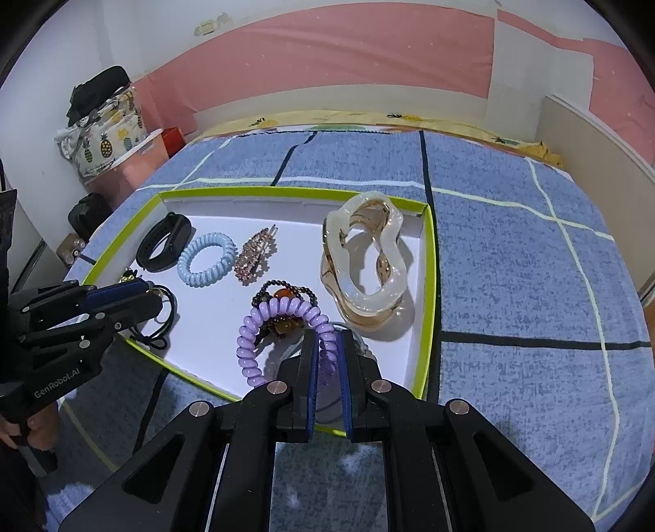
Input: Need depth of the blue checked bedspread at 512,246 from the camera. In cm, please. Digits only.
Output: 17.3
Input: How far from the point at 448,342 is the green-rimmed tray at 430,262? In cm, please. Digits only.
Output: 4.9
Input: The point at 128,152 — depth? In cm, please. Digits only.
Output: 87.5
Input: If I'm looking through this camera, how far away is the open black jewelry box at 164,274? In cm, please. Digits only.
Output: no open black jewelry box visible
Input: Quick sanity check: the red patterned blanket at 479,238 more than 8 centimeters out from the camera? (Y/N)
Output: not visible
